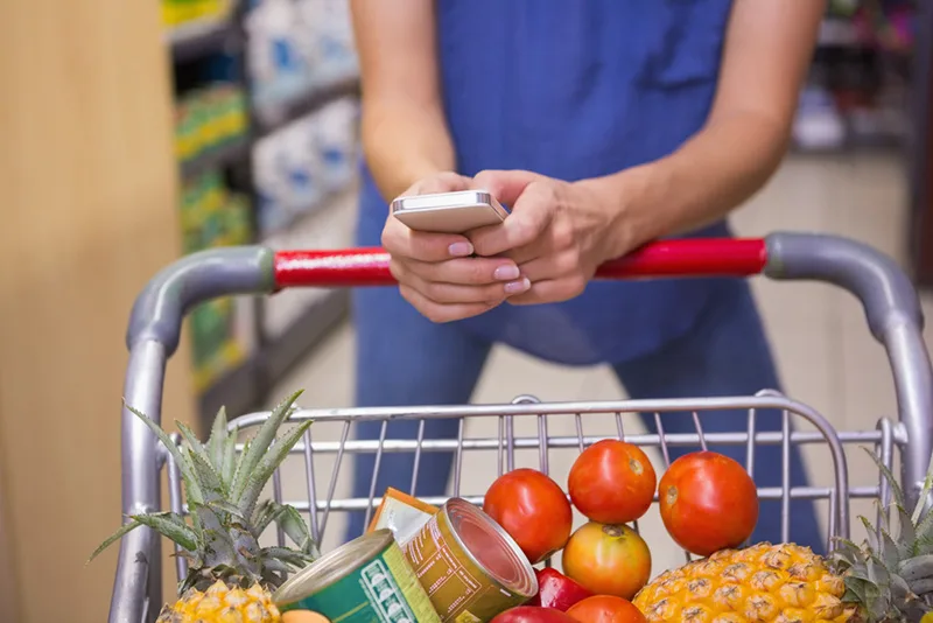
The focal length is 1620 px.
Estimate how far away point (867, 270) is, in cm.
127.6
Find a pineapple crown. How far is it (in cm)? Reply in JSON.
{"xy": [229, 504], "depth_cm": 107.9}
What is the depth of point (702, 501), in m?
1.148
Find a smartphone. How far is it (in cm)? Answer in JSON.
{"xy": [449, 211], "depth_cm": 114.6}
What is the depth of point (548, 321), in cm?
159.2
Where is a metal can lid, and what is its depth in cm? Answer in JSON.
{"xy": [332, 567], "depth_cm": 104.8}
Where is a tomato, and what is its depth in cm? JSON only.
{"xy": [708, 503], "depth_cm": 114.6}
